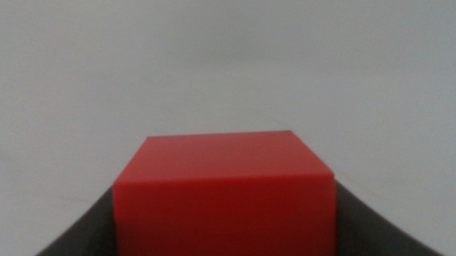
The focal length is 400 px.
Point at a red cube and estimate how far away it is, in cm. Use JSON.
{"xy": [224, 200], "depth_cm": 9.4}
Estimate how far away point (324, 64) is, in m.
0.233
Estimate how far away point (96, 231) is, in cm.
8.7
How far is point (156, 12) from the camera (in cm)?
22.3
